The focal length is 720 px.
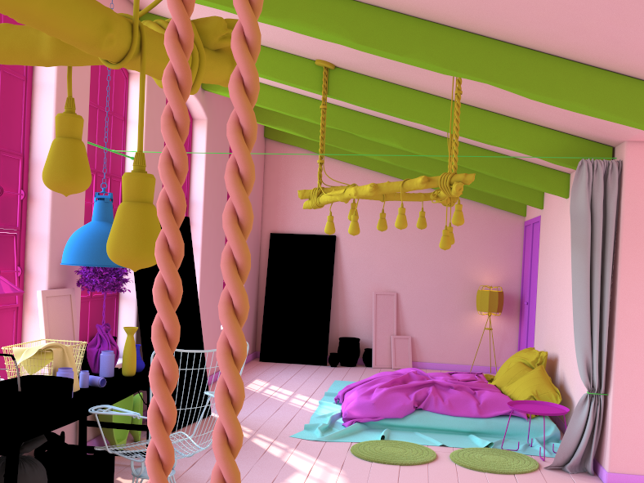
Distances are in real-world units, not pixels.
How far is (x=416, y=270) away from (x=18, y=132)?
7955mm

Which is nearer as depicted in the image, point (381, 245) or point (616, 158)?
point (616, 158)

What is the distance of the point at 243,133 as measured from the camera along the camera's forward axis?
1.09ft

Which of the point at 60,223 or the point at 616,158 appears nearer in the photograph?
the point at 60,223

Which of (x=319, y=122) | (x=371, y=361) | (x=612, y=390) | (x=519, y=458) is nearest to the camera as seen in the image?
(x=612, y=390)

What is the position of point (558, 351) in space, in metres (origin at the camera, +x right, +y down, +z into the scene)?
(2.81, 1.30, 8.54)

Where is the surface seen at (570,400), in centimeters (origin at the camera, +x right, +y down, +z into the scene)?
(268, 171, 775)

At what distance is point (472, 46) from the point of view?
15.3 feet

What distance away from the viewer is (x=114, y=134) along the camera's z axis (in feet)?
23.5

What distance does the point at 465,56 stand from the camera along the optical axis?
466cm

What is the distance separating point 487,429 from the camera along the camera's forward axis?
7589 mm

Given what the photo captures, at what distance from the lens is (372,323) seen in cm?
1240

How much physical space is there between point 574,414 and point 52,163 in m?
5.81

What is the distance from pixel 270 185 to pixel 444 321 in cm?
382

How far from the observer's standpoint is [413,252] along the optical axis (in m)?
12.3

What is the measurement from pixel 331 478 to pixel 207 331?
421cm

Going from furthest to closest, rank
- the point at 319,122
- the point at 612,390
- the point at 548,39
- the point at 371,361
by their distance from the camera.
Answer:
the point at 371,361
the point at 319,122
the point at 612,390
the point at 548,39

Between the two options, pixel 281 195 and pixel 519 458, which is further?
pixel 281 195

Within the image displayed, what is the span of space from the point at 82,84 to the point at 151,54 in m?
5.04

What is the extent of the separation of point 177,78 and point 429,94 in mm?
6562

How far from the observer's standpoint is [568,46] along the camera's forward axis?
437 centimetres

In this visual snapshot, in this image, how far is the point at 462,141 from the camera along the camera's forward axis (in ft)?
28.3

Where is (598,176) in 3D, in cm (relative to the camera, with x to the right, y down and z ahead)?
(238, -55, 621)
